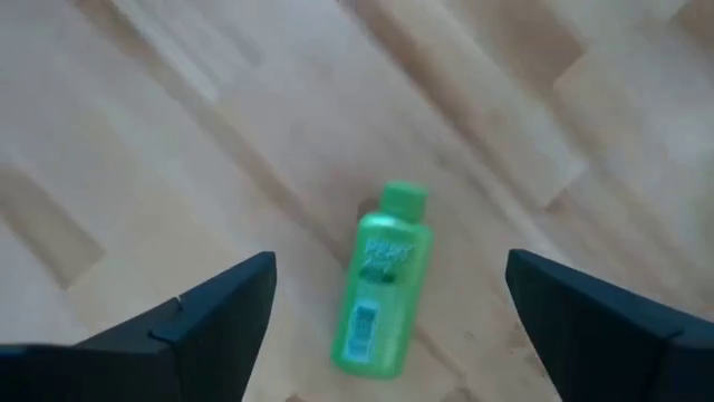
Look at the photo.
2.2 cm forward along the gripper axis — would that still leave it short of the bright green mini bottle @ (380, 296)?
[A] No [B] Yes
B
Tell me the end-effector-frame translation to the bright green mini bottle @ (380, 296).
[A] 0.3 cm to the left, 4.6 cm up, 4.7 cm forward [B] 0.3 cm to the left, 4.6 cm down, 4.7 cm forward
B
